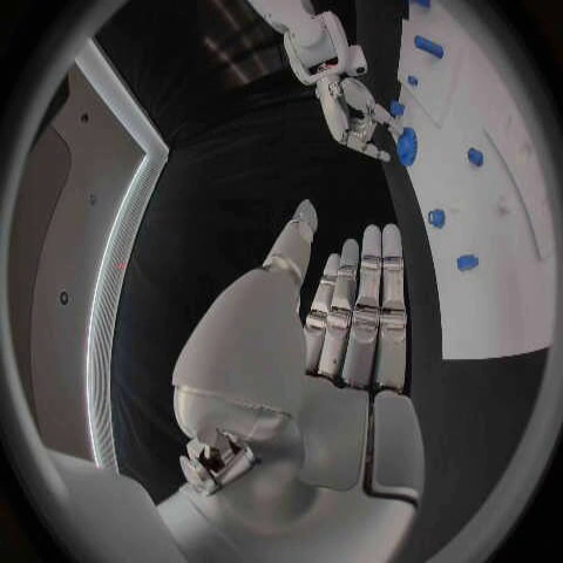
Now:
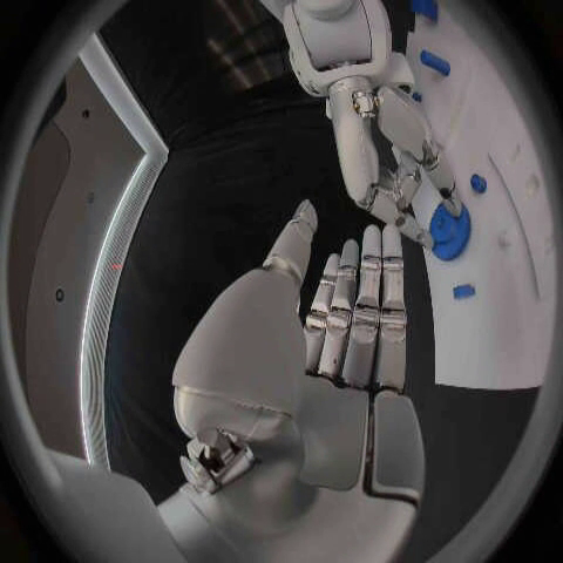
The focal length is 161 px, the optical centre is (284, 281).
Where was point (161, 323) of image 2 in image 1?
[166, 320]
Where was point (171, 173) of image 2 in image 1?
[172, 172]
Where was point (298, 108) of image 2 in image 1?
[296, 101]
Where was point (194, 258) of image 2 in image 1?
[197, 254]
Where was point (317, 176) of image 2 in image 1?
[317, 167]
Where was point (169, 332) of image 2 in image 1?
[174, 328]
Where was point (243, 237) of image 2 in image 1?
[246, 231]
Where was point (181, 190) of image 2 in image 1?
[182, 188]
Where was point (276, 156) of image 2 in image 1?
[276, 150]
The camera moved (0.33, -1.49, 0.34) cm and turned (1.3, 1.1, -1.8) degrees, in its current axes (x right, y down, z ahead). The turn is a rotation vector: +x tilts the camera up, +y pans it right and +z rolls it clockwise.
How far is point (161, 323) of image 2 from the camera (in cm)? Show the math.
Match in image 1: (166, 320)
Lens distortion: too large to triangulate
Estimated depth ≈ 67.8 cm
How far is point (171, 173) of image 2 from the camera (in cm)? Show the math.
Match in image 1: (172, 172)
Lens distortion: too large to triangulate
Estimated depth ≈ 110.9 cm
